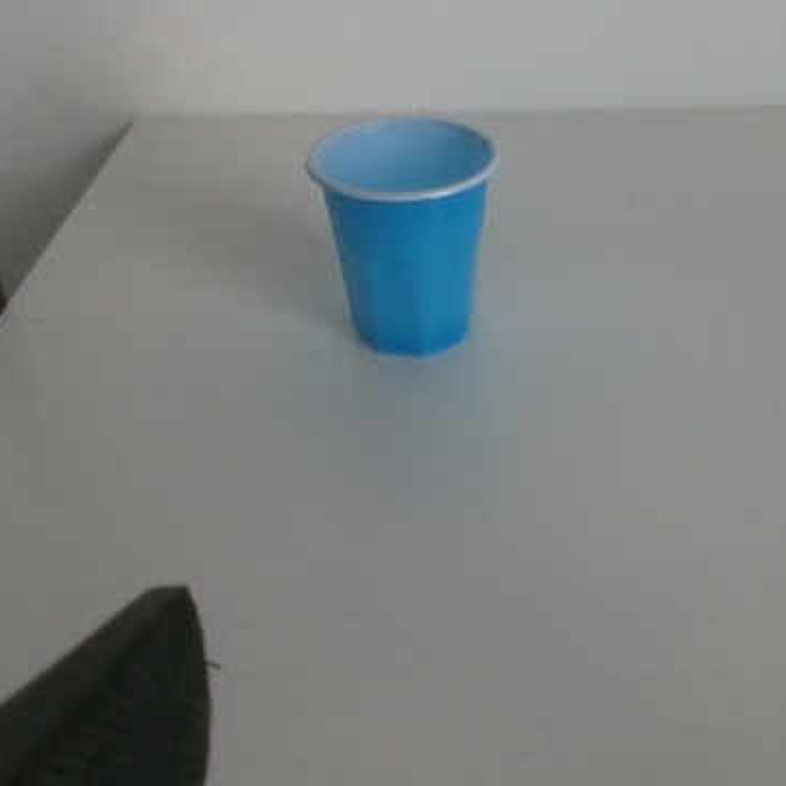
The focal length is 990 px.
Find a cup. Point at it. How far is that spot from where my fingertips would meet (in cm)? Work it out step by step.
Where the fingertips would meet: pixel (514, 651), depth ≈ 11.9 cm
Cup: pixel (402, 171), depth ≈ 41.9 cm
Ahead = object depth - fingertip depth = 41.9 - 11.9 = 30.0 cm
Right of the fingertips ≈ -3.7 cm
Down from the fingertips ≈ -12.5 cm
Straight-line distance = sqrt(ahead^2 + right^2 + down^2) = sqrt(30.0^2 + (-3.7)^2 + (-12.5)^2) = 32.7 cm
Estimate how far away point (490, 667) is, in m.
0.281
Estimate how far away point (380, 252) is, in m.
0.377
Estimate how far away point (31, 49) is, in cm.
60.1
